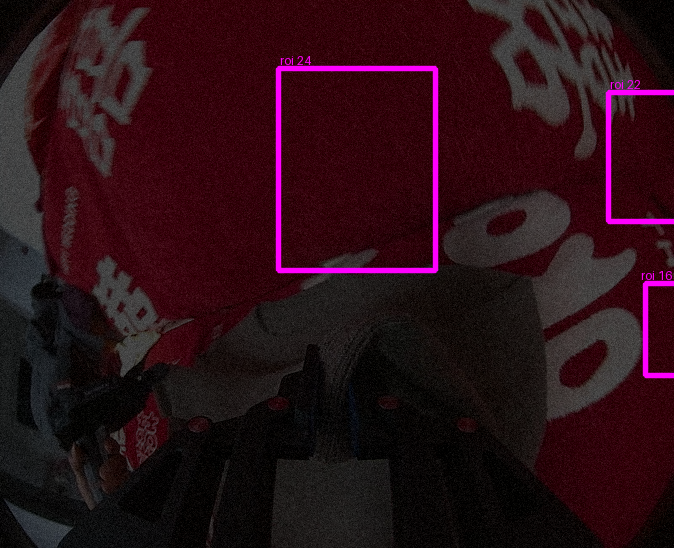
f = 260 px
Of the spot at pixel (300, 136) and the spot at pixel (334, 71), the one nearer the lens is the spot at pixel (334, 71).
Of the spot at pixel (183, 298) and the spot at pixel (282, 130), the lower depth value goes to the spot at pixel (282, 130).
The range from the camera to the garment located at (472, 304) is 7 in.
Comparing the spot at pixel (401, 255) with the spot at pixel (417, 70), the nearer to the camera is the spot at pixel (417, 70).
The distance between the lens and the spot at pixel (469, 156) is 6 in.
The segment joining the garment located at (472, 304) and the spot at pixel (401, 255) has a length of 3 in.
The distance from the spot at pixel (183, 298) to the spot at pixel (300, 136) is 13 in.
